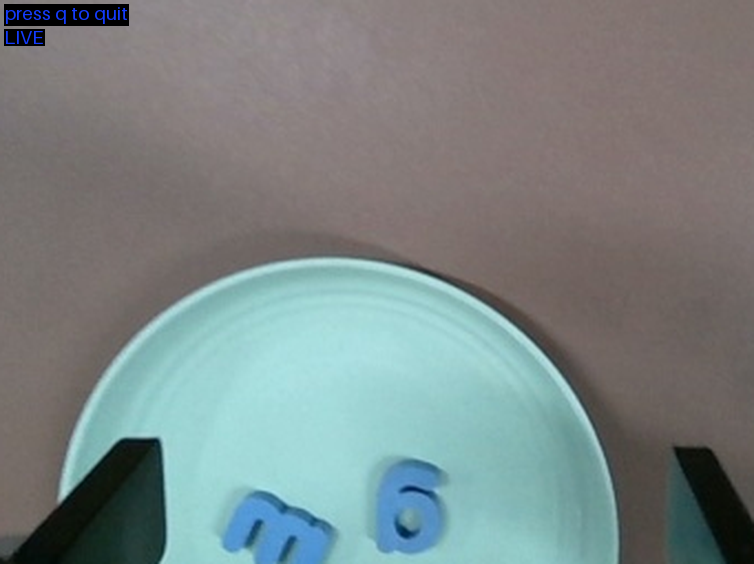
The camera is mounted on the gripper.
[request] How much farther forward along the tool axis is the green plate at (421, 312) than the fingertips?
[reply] 15.2cm
